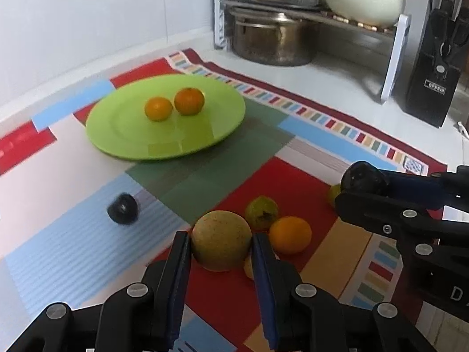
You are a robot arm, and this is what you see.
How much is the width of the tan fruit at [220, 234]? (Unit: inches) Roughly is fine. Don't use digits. One inch.
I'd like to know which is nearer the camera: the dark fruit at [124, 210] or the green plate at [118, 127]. The dark fruit.
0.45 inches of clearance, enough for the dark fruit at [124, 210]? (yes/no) No.
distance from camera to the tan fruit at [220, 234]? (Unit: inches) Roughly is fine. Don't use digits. Four inches.
